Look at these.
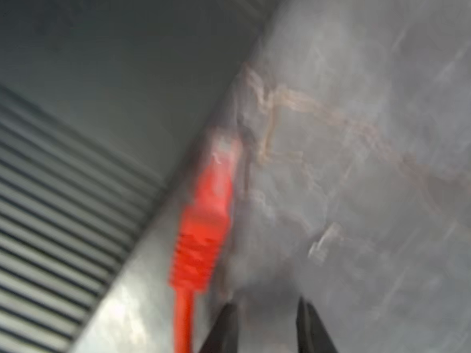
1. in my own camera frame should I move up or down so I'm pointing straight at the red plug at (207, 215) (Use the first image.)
up
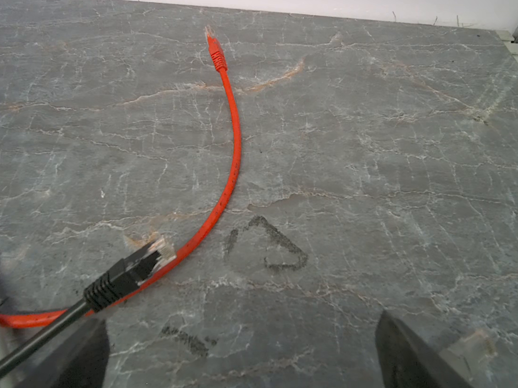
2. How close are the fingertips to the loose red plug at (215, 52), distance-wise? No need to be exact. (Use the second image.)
25 cm
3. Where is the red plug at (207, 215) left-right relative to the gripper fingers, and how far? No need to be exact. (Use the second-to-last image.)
left by 2 cm
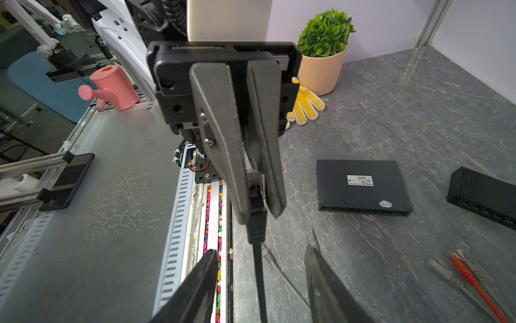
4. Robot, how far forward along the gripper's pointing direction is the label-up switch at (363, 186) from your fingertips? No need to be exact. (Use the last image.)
23 cm
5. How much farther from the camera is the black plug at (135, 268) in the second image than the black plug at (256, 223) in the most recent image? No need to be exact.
4 cm
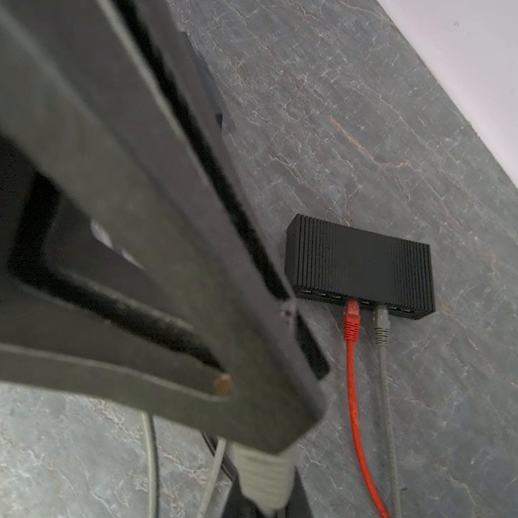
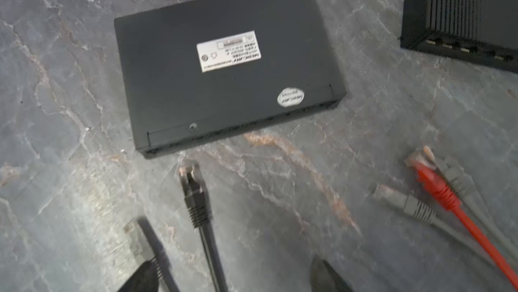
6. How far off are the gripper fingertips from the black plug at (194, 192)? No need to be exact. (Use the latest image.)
9 cm
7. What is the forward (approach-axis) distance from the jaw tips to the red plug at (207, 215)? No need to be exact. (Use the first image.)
1 cm
